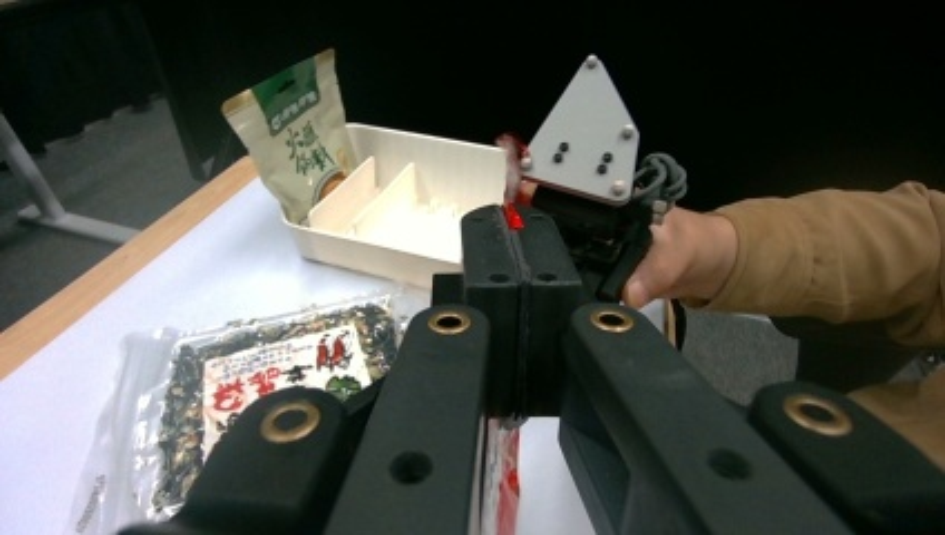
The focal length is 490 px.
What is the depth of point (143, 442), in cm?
33.0
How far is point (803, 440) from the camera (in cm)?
5.5
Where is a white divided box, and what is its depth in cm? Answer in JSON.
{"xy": [402, 197], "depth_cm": 53.2}
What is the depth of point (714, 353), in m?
1.32
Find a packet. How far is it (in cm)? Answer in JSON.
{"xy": [284, 117], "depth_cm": 44.0}
